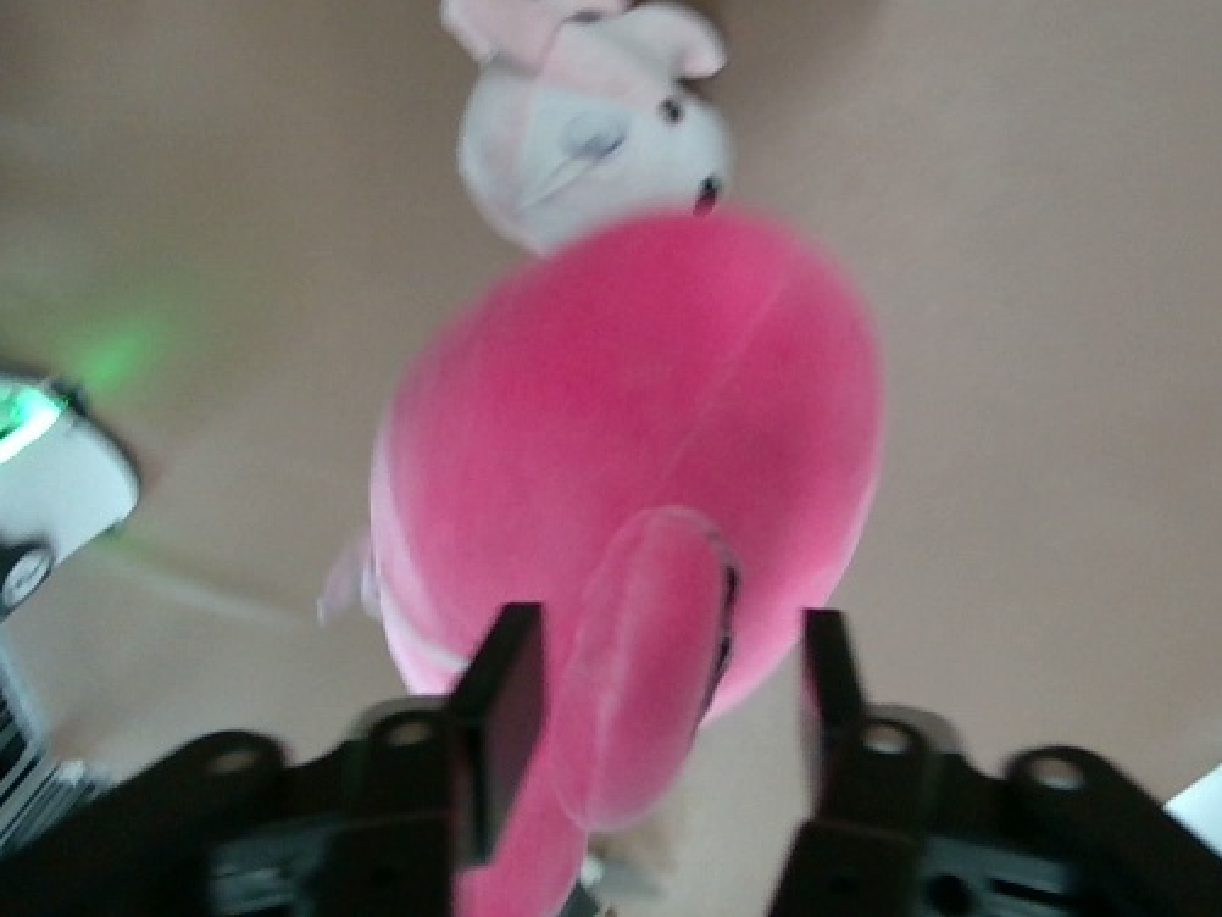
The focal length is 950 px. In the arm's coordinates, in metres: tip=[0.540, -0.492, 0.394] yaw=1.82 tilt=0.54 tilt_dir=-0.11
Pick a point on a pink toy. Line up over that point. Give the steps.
Pink toy: at (632, 442)
Spot straight below the gripper: (697, 607)
Gap right in the picture: about -0.020 m
Gap up in the picture: about 0.013 m
Picture right, in the arm's axes = (cos(yaw), sin(yaw)) = (cos(1.82), sin(1.82)) = (-0.247, 0.969)
Picture up, in the arm's axes = (-sin(yaw), cos(yaw)) = (-0.969, -0.247)
Move = gap right * picture right + gap up * picture up = -0.020 * (-0.247, 0.969) + 0.013 * (-0.969, -0.247) = (-0.008, -0.023) m
Goal = tip + move = (0.540, -0.492) + (-0.008, -0.023) = (0.532, -0.515) m
Length of the move = sqrt((-0.008)^2 + (-0.023)^2) = 0.024 m
Lined up already (within 0.02 m)? 0.024 >= 0.02, so no
